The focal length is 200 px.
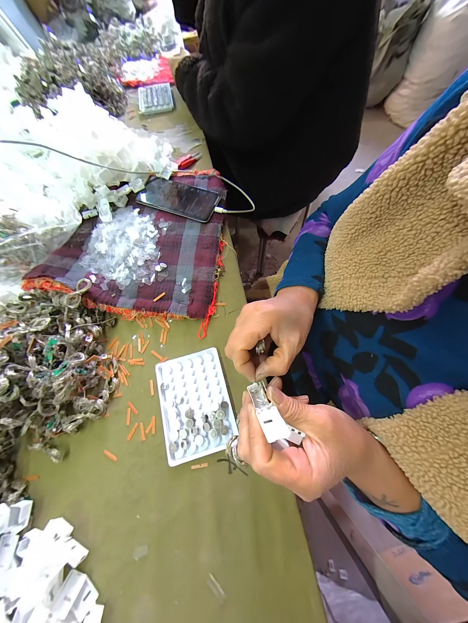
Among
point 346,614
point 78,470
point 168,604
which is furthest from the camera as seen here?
point 346,614

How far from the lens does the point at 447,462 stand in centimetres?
15.8

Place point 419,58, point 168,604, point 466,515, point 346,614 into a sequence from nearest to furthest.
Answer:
point 466,515, point 168,604, point 346,614, point 419,58

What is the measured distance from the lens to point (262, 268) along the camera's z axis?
1165 millimetres

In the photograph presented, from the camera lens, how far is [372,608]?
601mm

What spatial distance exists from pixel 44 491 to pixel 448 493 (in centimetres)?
43.4

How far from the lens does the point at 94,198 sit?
0.385 meters

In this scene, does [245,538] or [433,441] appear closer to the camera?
[433,441]

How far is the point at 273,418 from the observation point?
16.7 centimetres

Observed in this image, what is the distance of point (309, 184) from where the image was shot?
63.2cm

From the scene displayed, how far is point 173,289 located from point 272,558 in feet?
1.186

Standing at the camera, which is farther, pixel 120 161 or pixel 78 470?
pixel 120 161

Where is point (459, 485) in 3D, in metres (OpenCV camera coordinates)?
(0.174, 0.135, 0.152)

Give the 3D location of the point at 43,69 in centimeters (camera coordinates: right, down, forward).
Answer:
(-46.8, -59.4, 48.3)

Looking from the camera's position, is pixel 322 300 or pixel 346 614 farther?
pixel 346 614

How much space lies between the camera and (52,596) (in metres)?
0.204

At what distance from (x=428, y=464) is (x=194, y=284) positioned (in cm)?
33.1

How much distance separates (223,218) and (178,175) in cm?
15.9

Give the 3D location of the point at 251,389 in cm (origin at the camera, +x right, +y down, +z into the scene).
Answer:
(1.8, 7.8, 19.6)

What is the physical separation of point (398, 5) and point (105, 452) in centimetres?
278.8

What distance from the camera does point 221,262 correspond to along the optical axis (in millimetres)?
355

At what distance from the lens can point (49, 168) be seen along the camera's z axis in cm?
43.2

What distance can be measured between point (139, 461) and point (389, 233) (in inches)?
15.35
